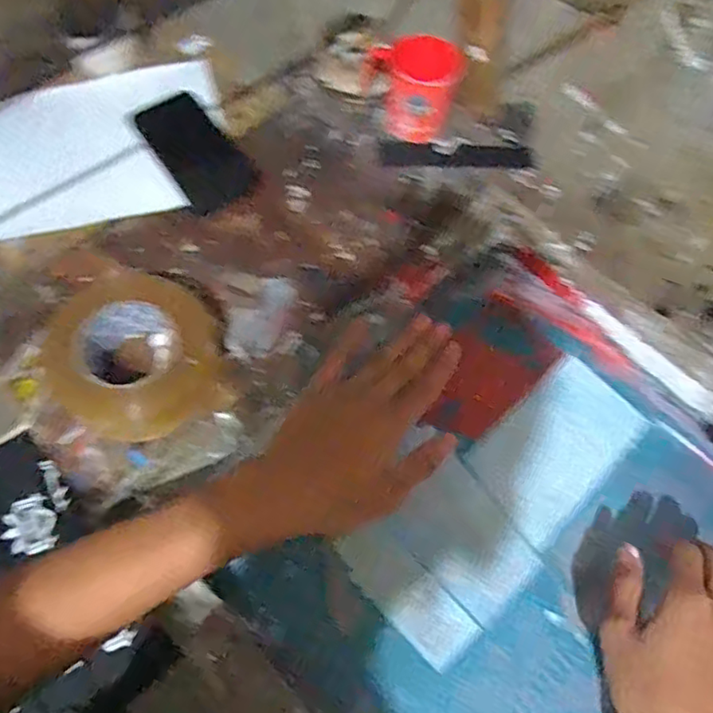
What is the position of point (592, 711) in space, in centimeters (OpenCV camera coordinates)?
(16.9, 25.4, 43.0)

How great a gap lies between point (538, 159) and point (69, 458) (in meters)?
0.56

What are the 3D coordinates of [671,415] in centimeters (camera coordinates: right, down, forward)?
(27.6, 5.2, 52.5)

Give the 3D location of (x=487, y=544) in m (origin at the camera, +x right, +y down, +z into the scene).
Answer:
(0.105, 0.152, 0.483)

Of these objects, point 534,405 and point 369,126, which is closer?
point 534,405

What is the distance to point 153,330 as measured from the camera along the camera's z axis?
543mm

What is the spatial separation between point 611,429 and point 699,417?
0.234ft

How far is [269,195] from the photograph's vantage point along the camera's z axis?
24.56 inches

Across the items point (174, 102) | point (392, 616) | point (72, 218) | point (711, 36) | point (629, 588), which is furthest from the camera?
point (174, 102)

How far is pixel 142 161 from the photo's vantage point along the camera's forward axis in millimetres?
628

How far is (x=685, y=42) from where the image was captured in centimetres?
52.4

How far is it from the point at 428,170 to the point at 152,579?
0.49 m

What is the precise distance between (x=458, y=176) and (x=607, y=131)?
15.9 cm

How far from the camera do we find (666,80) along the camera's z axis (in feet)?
1.82

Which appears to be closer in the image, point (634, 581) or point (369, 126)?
point (634, 581)

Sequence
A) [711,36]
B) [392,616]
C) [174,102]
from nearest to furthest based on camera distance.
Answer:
[392,616]
[711,36]
[174,102]

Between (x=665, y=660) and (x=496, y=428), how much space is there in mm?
215

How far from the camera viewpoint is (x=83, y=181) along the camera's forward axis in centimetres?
60.8

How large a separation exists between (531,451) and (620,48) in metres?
0.39

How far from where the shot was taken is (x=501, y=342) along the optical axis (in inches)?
23.55

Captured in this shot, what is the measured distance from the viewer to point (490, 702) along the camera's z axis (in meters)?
0.43

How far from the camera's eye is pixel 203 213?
1.983 feet

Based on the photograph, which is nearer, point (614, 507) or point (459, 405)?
point (614, 507)
